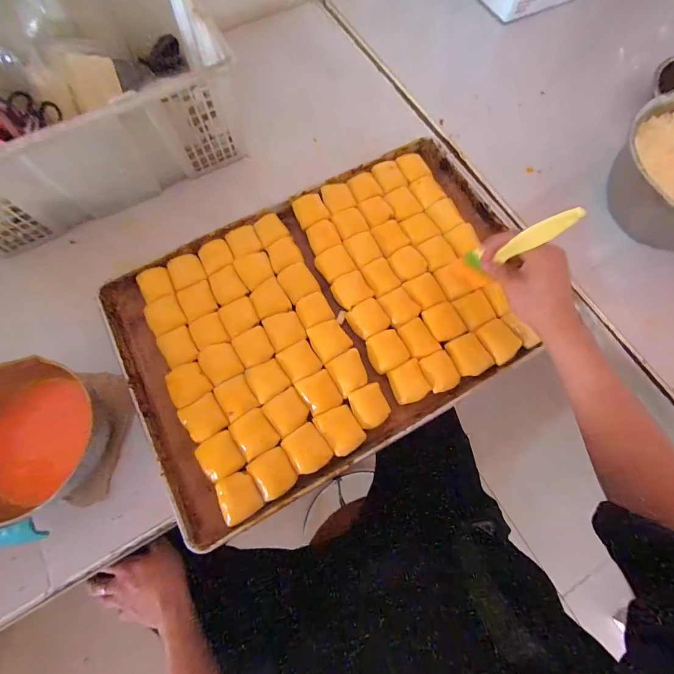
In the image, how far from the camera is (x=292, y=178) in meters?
0.656

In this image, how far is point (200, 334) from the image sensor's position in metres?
0.497

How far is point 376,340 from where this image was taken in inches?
19.28

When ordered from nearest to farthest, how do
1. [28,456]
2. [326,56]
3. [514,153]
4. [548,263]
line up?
[548,263] < [28,456] < [514,153] < [326,56]

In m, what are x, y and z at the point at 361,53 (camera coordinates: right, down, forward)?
(0.049, -0.580, 0.708)

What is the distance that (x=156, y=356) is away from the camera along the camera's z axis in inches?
20.10

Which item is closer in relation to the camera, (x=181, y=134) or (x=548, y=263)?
(x=548, y=263)

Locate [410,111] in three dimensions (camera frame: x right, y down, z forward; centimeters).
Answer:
(14.1, -43.4, 66.4)

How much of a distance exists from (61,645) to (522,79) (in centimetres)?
215.5

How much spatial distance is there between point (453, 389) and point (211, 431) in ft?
1.065

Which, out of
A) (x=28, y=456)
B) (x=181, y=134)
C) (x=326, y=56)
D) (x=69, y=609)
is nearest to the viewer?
(x=28, y=456)

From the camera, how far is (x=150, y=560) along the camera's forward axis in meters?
0.465

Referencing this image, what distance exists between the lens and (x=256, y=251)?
53.5 cm

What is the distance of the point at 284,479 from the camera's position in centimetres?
42.7

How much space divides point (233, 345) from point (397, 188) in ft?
1.195

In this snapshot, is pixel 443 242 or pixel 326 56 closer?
pixel 443 242

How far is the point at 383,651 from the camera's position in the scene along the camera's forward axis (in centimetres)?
39.4

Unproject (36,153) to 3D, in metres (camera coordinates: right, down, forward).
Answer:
(-0.399, -0.244, 0.460)

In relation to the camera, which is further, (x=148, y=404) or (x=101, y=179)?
(x=101, y=179)

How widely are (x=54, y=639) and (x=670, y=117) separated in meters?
1.979

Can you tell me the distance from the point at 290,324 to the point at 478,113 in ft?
1.836

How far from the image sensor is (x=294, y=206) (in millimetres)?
562

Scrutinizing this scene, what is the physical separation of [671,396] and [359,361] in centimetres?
44.0
